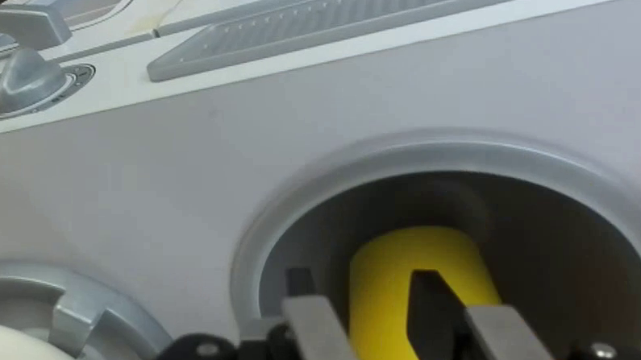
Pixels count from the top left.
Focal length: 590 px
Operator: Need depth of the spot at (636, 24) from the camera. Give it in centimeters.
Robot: approximately 16.0 centimeters
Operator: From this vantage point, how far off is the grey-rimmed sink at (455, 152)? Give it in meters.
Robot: approximately 0.184 meters
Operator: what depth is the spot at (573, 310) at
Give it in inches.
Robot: approximately 9.0 inches
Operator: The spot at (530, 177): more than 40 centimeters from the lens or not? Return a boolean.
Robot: false
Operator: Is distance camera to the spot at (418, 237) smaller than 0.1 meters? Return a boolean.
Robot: false
